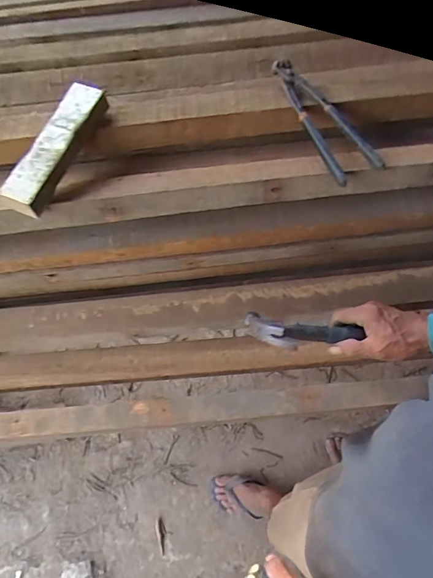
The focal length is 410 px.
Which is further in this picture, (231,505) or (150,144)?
(231,505)

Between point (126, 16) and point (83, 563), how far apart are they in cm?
146.0

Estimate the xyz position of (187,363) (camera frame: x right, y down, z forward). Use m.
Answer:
(-0.048, 0.124, 0.679)

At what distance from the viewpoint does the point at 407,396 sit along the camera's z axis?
0.584 metres

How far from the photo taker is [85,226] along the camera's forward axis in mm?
581

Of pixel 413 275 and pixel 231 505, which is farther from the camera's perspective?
pixel 231 505

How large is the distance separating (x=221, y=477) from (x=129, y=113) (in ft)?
3.616

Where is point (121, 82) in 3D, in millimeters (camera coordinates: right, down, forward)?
(-165, -358, 707)

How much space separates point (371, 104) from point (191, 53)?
0.355 meters

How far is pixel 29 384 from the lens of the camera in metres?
0.683

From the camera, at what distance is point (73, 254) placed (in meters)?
0.616

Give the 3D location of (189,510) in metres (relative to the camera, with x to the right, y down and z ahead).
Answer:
(-0.083, 0.687, 1.267)

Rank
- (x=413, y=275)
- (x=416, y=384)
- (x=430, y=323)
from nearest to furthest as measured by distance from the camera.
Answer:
(x=430, y=323) → (x=416, y=384) → (x=413, y=275)

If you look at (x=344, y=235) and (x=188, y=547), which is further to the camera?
(x=188, y=547)

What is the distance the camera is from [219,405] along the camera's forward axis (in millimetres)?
621

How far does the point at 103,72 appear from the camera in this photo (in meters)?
0.743

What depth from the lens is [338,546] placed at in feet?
1.791

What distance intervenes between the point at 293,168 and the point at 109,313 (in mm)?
357

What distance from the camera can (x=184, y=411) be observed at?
0.619m

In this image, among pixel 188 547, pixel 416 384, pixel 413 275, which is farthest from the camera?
pixel 188 547

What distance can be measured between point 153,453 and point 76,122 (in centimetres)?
110.7

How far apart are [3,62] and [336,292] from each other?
0.709 meters

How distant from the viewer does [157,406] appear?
62.0 centimetres
